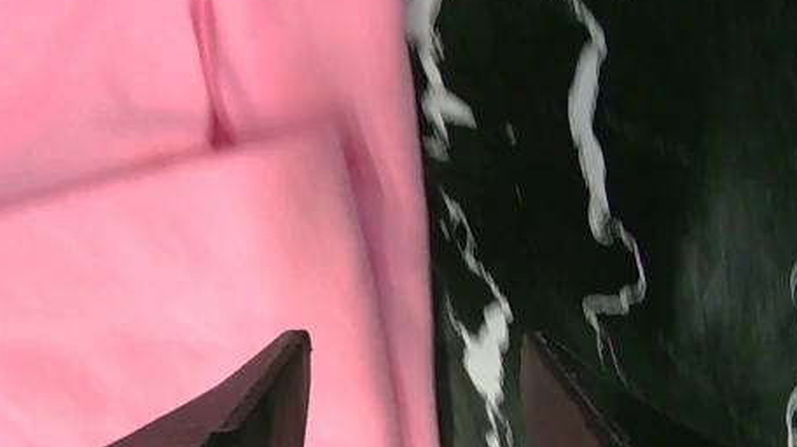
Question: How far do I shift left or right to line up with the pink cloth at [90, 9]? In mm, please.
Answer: Left: 90 mm.

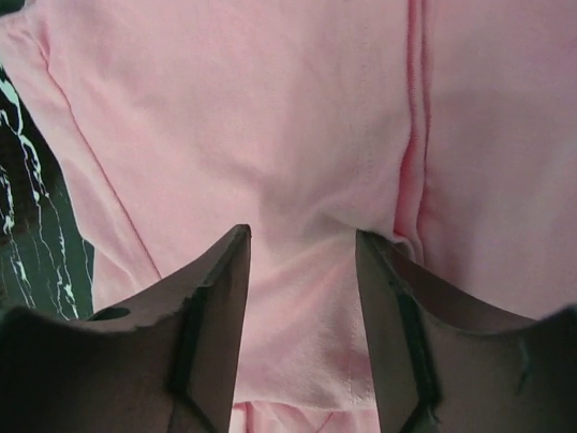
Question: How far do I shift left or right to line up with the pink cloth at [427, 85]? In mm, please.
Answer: Right: 40 mm.

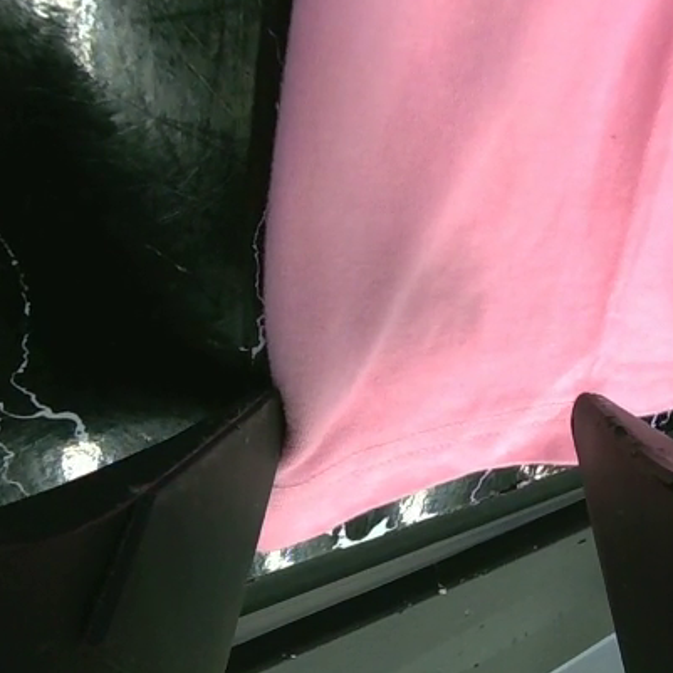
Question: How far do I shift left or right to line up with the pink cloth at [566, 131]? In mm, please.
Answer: Right: 34 mm.

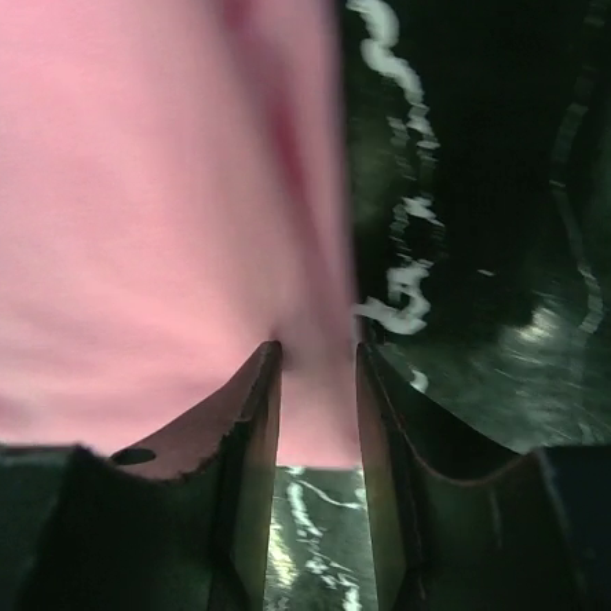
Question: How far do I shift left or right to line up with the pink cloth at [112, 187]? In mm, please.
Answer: Left: 59 mm.

